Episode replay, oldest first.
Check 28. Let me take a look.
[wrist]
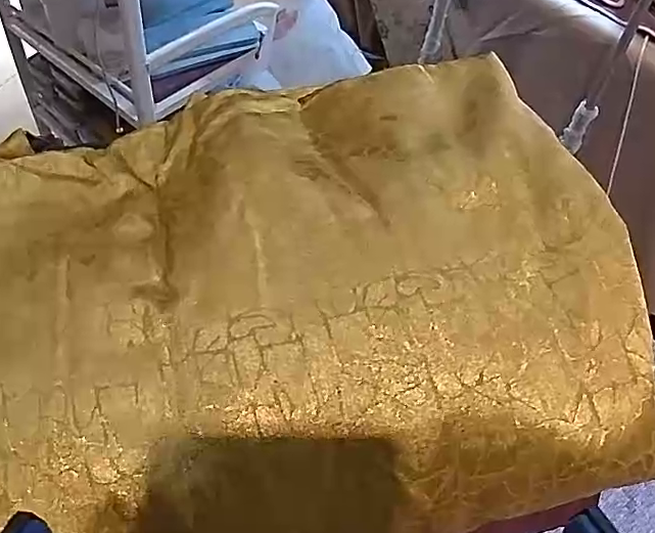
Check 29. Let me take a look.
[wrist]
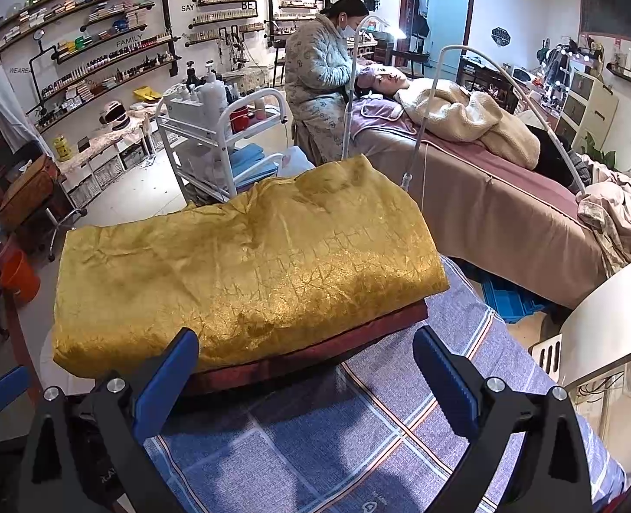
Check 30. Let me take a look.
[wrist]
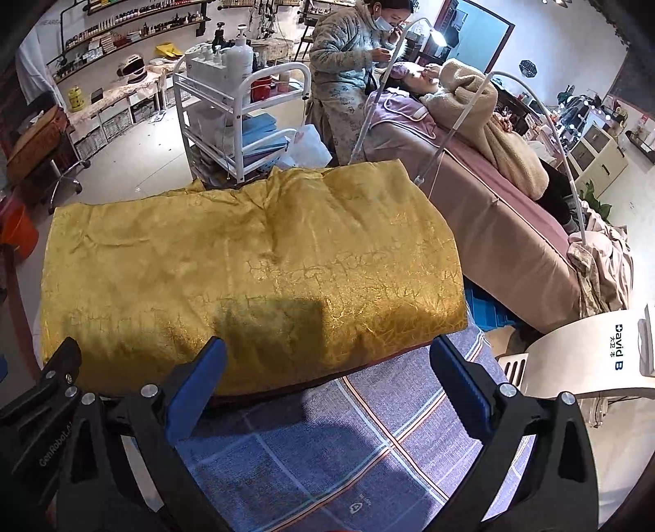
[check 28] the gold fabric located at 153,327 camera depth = 9.6in.
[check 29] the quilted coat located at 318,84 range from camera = 44.2in.
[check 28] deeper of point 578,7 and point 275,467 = Point 578,7.
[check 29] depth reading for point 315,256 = 11.3in.
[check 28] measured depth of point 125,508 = 8.3in.
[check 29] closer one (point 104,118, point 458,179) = Point 458,179.
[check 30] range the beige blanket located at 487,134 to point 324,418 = 45.4in.
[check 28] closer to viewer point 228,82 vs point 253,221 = Point 253,221.
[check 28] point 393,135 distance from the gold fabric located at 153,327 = 6.2in.
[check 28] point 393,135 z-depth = 12.6in.
